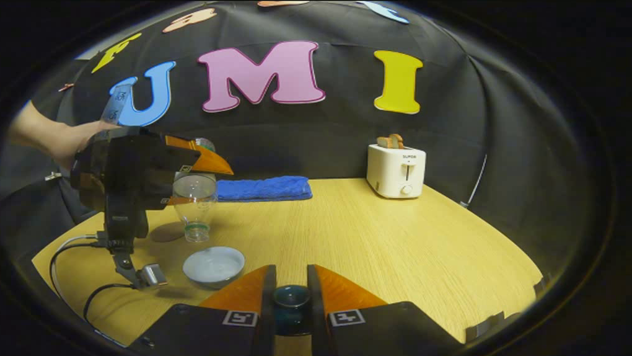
Could you estimate how far pixel (400, 224) is from the camera? Report lengths in mm. Number only. Answer: 400
Relative to pixel (331, 263), how far back does pixel (272, 131) sit? Report lengths in mm. Number only. Answer: 344
Please report the distance between the lens and pixel (404, 197). Report lengths in mm. Number only. Answer: 531
How far apart are pixel (404, 197) and pixel (400, 224) in real space, point to point? Report lengths in mm. Number only. Answer: 156
What's the 3D distance pixel (331, 263) to pixel (242, 299)? Report lengths in mm. Number only. Answer: 227
Find the real distance, not the image one, between pixel (326, 128) and pixel (254, 128). Report lengths in mm. Number only. Answer: 236
